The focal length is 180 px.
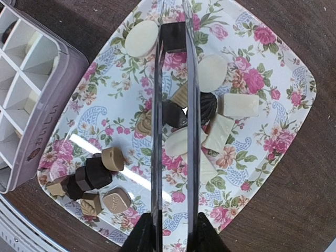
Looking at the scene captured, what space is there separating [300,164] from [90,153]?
256mm

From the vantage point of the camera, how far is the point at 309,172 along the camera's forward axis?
7.44 inches

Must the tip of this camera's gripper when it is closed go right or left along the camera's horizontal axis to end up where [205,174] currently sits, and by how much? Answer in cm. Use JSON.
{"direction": "right", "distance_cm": 3.2}

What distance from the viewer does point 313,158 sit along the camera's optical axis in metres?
0.187

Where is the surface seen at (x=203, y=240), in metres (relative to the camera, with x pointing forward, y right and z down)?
(0.066, 0.014, 0.050)

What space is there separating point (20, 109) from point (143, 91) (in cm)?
14.2

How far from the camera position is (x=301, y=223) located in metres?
0.199

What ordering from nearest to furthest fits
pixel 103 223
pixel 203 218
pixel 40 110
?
pixel 203 218, pixel 40 110, pixel 103 223

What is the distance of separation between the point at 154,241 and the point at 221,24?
7.65 inches

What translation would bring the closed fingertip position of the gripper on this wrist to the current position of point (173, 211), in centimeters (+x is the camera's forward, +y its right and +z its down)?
(9.1, 0.2, 4.2)

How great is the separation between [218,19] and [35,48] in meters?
0.185

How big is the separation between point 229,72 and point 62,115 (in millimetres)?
174

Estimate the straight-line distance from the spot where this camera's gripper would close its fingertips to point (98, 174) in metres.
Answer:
0.092

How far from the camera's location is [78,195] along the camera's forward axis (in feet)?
0.528

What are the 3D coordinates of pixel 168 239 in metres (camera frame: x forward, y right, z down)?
(0.188, -0.003, 0.141)

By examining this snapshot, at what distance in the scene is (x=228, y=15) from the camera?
160mm

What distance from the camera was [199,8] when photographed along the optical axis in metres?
0.160

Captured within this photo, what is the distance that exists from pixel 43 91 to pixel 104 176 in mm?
93

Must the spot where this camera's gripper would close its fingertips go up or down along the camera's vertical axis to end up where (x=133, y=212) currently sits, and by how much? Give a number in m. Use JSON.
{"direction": "down", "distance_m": 0.045}

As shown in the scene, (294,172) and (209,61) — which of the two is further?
(294,172)

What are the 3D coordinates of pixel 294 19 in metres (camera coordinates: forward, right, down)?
(0.167, 0.163, -0.138)

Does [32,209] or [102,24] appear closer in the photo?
[102,24]

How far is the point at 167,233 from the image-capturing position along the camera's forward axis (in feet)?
0.613

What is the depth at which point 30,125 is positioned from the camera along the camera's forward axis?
12.4cm

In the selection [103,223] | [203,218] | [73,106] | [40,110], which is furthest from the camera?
[103,223]

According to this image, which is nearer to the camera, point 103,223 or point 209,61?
point 209,61

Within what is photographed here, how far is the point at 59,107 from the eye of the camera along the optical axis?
0.157 metres
